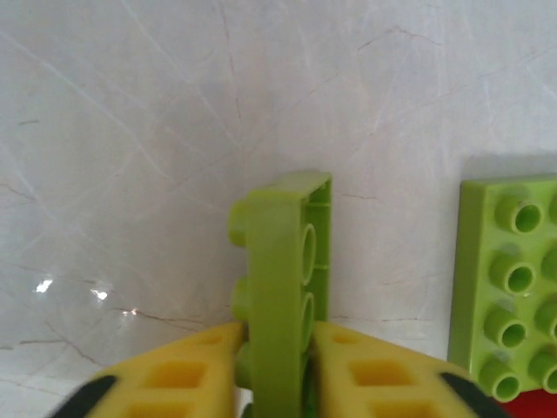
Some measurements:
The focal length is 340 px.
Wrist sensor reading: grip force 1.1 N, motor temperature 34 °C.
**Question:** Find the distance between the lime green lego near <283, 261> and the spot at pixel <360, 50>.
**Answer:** approximately 5.6 cm

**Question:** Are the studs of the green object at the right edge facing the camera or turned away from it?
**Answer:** Facing the camera

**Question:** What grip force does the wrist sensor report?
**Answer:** The reported grip force is 1.1 N.

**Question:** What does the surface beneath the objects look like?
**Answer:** It is a pale grey, scratched and slightly shiny surface.

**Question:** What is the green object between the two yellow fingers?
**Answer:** It is a plastic toy building brick.

